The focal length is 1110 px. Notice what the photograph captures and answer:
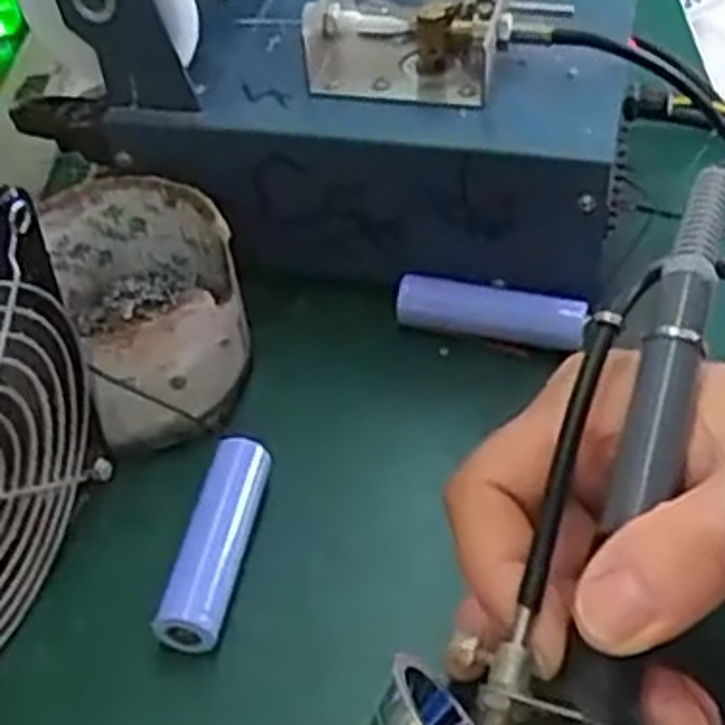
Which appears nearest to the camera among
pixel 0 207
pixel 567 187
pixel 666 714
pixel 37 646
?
pixel 666 714

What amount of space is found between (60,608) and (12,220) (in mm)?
120

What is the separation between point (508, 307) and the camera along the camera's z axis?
389 millimetres

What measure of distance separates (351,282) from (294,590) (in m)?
0.126

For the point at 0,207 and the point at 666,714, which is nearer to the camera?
the point at 666,714

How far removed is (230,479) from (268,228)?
107 millimetres

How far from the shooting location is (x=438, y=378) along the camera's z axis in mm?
388

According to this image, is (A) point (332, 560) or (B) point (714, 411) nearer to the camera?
(B) point (714, 411)

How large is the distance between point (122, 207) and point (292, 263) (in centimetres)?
6.7

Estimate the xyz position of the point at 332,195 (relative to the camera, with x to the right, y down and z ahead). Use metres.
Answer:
(-0.010, -0.058, 0.384)

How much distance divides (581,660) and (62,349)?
0.163m

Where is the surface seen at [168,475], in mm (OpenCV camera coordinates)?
(-64, 37, 364)

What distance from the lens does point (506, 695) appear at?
0.735 ft

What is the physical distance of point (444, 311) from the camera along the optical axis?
15.44 inches

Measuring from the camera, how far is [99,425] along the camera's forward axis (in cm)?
35.0

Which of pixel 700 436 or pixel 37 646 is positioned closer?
pixel 700 436

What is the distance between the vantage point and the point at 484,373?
0.387m

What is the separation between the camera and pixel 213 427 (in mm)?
367

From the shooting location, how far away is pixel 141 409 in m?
0.348

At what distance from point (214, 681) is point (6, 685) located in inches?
2.28

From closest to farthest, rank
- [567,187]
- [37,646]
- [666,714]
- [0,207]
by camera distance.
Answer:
1. [666,714]
2. [0,207]
3. [37,646]
4. [567,187]

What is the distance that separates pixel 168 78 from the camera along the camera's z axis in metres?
0.373

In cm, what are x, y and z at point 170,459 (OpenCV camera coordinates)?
(-6.3, 3.2, 36.4)
